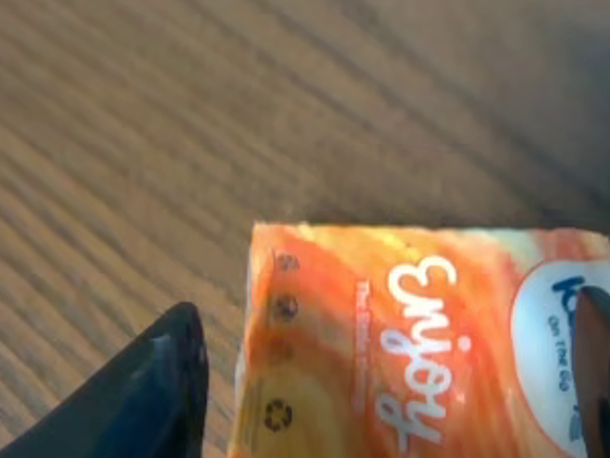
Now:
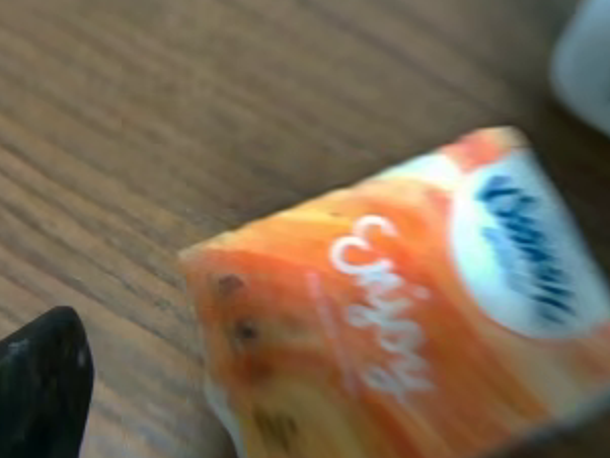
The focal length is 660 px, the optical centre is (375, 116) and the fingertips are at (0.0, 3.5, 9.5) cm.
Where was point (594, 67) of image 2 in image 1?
out of view
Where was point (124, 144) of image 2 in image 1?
[224, 248]
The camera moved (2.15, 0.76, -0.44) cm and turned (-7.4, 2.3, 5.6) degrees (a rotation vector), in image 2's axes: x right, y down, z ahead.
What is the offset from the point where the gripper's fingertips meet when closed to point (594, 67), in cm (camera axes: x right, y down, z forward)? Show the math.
In image 1: out of view, so can't triangulate
Depth by eye ≈ 15.3 cm
Right of the camera = (x - centre x) * depth / focal length = (594 - 375) * 15.3 / 660 = 5.1 cm
Down from the camera = (y - centre y) * depth / focal length = (67 - 116) * 15.3 / 660 = -1.1 cm
Offset = (right, down, depth) - fingertips = (5.1, -1.1, 15.3) - (0.0, 3.5, 9.5) = (5.1, -4.6, 5.8) cm
Between the fingers? no
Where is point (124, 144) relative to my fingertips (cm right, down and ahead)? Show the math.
In image 1: (224, 248)
Lens distortion: small
Without the rotation = (224, 248) rotated by (7.4, -2.3, -5.6) degrees = (208, 177)
Parallax in x = 208 - 124 = 84 px
Pixels from centre = 208 - 375 = -167 px
Depth = (focal length * move right - pixels from centre * move ahead) / parallax = (660 * 2.15 - (-167) * (-0.44)) / 84 = (1419 - 73.48) / 84 = 1345.52 / 84 = 16.0 cm
Right of the camera = (x - centre x) * depth / focal length = (124 - 375) * 16.0 / 660 = -6.1 cm
Down from the camera = (y - centre y) * depth / focal length = (144 - 116) * 16.0 / 660 = 0.7 cm
Offset = (right, down, depth) - fingertips = (-6.1, 0.7, 16.0) - (0.0, 3.5, 9.5) = (-6.1, -2.8, 6.5) cm
Between the fingers? no
